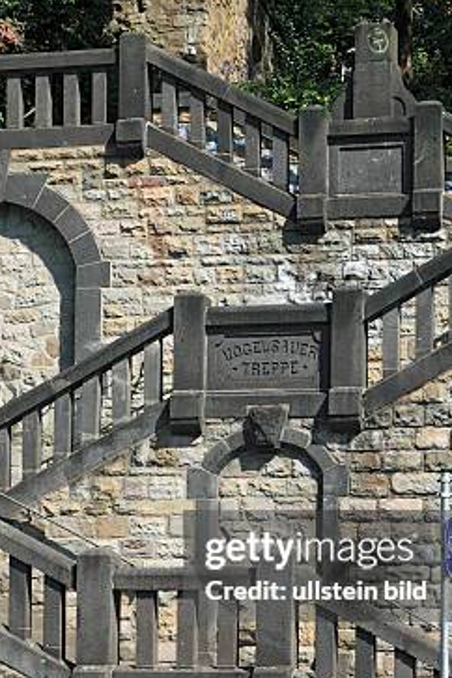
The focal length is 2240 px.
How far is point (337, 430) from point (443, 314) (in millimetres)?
2503

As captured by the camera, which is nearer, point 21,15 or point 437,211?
point 437,211

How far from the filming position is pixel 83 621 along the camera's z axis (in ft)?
55.4

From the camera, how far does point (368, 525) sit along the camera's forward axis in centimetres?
1919

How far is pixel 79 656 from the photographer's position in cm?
1677

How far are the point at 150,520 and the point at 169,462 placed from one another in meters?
0.55

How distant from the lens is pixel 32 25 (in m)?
30.6

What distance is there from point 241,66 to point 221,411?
13.2m

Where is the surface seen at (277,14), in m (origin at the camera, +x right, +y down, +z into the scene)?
(0.80, -5.05, 34.80)

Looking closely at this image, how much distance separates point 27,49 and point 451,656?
52.2 feet

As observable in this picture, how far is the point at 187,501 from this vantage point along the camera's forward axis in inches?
777

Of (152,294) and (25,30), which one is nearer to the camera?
(152,294)

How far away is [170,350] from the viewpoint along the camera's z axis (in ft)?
72.8

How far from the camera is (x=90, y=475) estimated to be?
20.0 meters

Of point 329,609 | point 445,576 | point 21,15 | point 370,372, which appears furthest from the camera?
point 21,15

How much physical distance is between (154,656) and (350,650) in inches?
110

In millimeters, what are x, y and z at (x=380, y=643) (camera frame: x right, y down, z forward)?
(1241, 2452, 17957)

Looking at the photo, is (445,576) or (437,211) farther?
(437,211)

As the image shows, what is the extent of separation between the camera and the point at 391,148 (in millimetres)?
22412

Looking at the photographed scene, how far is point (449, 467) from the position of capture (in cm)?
1900

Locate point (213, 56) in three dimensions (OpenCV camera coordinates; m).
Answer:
(-0.17, -3.91, 31.08)

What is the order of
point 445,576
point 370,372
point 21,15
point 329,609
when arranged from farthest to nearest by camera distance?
point 21,15 → point 370,372 → point 329,609 → point 445,576

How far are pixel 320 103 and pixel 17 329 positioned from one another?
6.97 m
